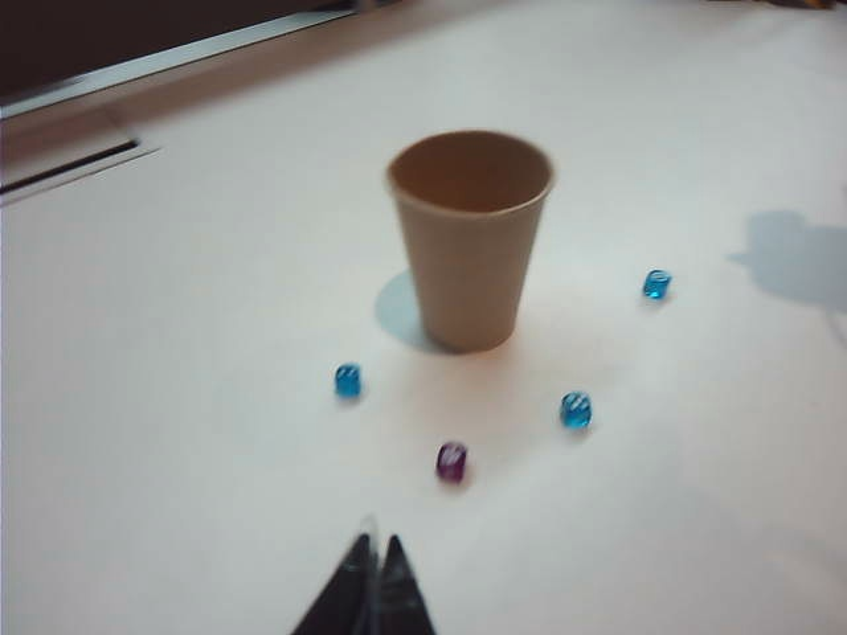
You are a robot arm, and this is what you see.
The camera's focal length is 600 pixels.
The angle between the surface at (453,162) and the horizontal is 77°.
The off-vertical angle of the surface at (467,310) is 5°.
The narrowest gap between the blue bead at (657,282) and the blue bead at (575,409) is 9.2cm.
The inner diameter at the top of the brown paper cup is 7.0cm.
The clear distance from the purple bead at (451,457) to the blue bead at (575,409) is 4.8cm.
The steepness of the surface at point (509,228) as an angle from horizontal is 81°.
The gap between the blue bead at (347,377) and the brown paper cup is 3.7cm.
